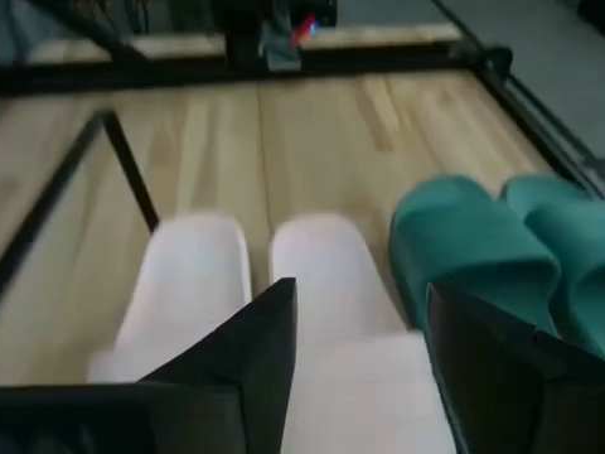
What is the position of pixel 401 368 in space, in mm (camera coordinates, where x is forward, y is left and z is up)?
(219, -54, -76)

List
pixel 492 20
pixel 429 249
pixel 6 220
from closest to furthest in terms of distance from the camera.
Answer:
pixel 429 249 < pixel 6 220 < pixel 492 20

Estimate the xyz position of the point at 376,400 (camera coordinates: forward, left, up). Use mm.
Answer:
(210, -38, -89)

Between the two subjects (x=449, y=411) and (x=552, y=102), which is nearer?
(x=449, y=411)

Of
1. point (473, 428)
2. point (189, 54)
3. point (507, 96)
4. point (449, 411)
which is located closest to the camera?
point (473, 428)

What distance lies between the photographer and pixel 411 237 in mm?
295

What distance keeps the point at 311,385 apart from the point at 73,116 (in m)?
0.544

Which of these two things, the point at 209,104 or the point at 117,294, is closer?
the point at 117,294

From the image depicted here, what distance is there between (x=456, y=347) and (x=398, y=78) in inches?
24.82

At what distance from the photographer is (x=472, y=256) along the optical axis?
0.252m

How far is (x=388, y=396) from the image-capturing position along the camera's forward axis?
0.211 m

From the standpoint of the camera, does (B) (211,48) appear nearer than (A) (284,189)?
No

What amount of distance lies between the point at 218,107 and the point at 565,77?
8.530 feet

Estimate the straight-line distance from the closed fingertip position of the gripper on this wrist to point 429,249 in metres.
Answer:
0.177

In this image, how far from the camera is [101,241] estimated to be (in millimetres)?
427

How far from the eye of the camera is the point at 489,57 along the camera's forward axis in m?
0.640

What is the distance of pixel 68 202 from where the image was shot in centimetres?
46.8

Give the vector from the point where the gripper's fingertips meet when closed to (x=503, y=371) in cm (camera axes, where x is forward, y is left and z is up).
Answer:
(-4.2, -1.5, -0.6)

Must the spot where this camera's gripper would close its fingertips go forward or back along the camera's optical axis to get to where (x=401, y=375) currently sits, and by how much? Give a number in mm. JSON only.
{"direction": "forward", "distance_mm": 109}

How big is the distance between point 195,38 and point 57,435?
81.3 centimetres

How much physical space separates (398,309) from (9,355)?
1.020 ft

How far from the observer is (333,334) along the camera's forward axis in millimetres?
262

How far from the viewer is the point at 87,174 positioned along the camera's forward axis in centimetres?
50.0

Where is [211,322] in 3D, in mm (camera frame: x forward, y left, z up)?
(274, 59, -62)

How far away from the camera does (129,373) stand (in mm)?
223

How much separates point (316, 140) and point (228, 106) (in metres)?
0.152

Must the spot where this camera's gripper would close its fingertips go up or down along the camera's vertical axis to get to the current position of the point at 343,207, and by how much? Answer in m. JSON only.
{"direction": "up", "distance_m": 0.039}
